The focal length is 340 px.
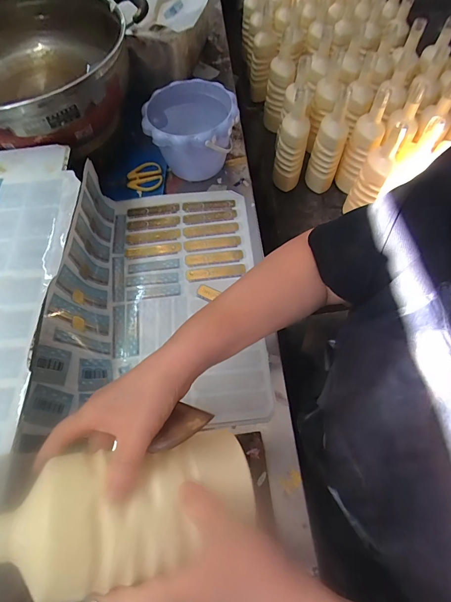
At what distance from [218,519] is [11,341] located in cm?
27.6

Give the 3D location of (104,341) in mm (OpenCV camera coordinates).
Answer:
(-174, 59, 482)

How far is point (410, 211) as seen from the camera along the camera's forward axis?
263mm

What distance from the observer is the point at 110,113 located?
1.707ft

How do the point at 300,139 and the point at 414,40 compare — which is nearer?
the point at 300,139

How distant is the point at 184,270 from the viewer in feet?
1.759

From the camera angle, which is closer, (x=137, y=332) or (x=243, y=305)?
(x=243, y=305)

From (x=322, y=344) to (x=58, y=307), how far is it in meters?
0.351

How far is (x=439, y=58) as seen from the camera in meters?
0.849

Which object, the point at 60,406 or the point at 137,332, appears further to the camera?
the point at 137,332

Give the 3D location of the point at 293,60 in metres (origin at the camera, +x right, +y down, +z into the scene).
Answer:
(0.217, -0.763, 1.065)

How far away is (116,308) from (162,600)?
1.169 ft

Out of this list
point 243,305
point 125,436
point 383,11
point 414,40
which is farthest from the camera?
point 383,11

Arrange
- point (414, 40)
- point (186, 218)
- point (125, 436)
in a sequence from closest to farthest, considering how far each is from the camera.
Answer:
1. point (125, 436)
2. point (186, 218)
3. point (414, 40)

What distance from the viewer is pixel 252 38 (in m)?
1.138

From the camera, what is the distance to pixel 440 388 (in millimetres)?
236

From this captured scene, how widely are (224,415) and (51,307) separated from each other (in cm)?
26.4

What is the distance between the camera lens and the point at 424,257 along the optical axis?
253mm

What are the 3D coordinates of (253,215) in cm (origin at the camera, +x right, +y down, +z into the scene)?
(4.8, -14.8, 58.1)

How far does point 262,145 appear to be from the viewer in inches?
41.72

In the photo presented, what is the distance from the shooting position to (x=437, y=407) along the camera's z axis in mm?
238

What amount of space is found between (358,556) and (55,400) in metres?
0.371

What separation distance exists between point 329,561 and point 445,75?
1108 millimetres
